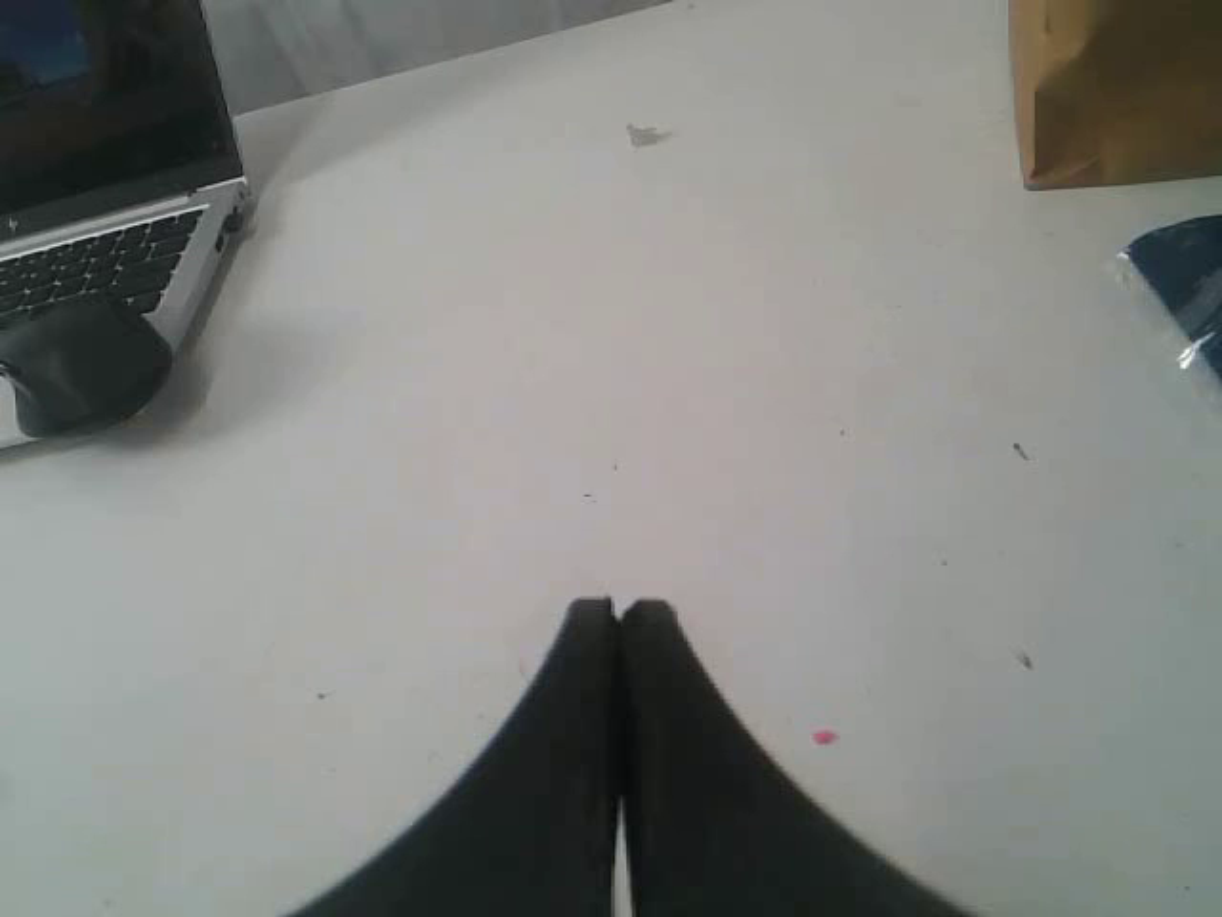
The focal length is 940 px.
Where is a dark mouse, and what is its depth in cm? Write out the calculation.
Location: (86, 362)
Edge pixels: (71, 301), (101, 426)
Span in pixels = sqrt((101 - 71)^2 + (426 - 301)^2) = 129 px
True span: about 4.3 cm
Distance from the camera = focal length * true span / span in pixels = 940 * 4.3 / 129 = 31.3 cm
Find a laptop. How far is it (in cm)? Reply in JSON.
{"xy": [125, 191], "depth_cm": 44.3}
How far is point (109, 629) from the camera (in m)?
0.28
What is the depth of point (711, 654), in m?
0.23
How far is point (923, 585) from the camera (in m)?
0.23
